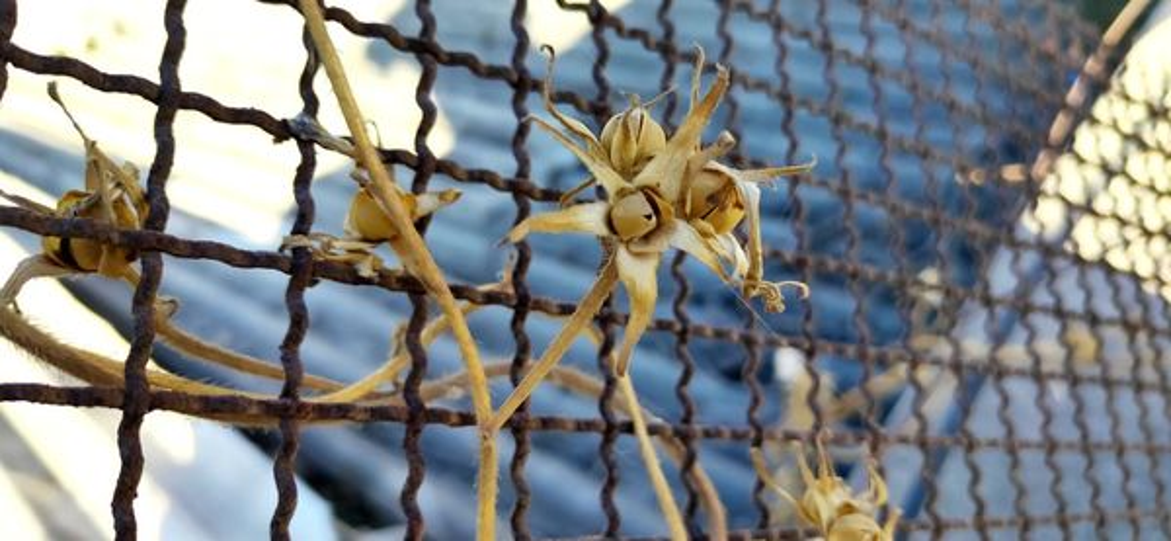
> Find the distance between the thin dried stem at [559, 342] and the dried seed pod at [88, 247]. Answer in cm. No need to be exact. Spell it out.
eight centimetres
> If you measured the thin dried stem at [559, 342] with a tape, what would you get along its longest side? Answer in cm. No need to be exact. Spell it out.
three centimetres
